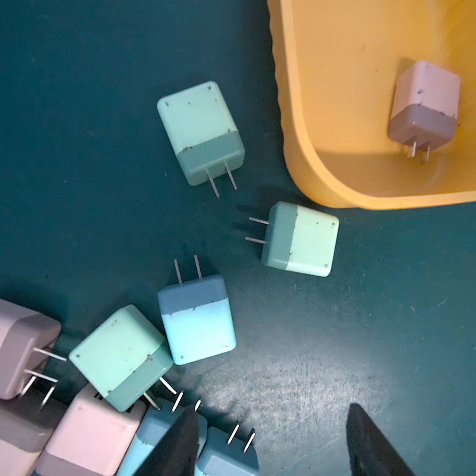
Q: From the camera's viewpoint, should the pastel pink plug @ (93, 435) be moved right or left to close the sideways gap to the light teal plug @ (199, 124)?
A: right
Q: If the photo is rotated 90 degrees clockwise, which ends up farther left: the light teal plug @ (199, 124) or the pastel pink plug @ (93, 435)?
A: the pastel pink plug
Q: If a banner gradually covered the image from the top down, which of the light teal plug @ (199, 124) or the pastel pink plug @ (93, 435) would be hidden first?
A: the light teal plug
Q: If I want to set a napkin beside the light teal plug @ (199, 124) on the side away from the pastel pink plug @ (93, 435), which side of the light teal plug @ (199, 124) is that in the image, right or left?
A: right
